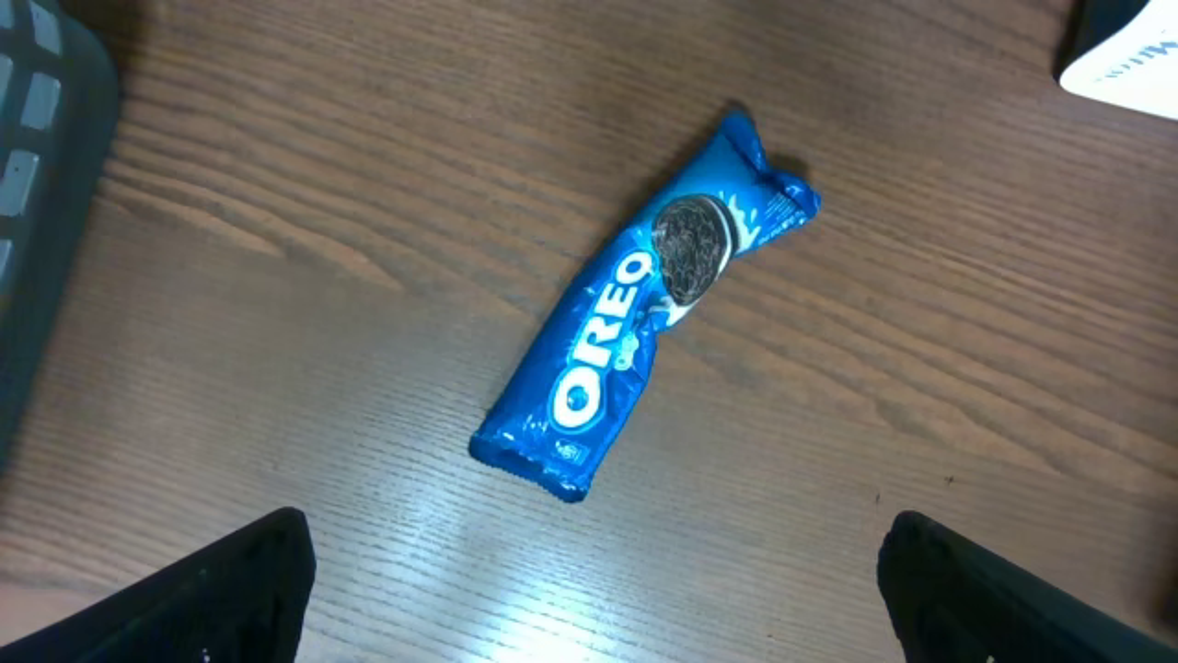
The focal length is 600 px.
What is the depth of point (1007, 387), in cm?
30.1
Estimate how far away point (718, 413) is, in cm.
29.9
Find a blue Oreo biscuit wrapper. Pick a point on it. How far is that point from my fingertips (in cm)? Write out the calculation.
Where the fingertips would meet: pixel (588, 545), depth ≈ 9.5 cm
Blue Oreo biscuit wrapper: pixel (729, 203), depth ≈ 26.1 cm
Ahead = object depth − fingertip depth = 26.1 − 9.5 = 16.6 cm
Right of the fingertips ≈ 6.0 cm
Down from the fingertips ≈ -9.0 cm
Straight-line distance = √(ahead² + right² + down²) = √(16.6² + 6.0² + (-9.0)²) = 19.8 cm
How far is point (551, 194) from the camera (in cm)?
29.1
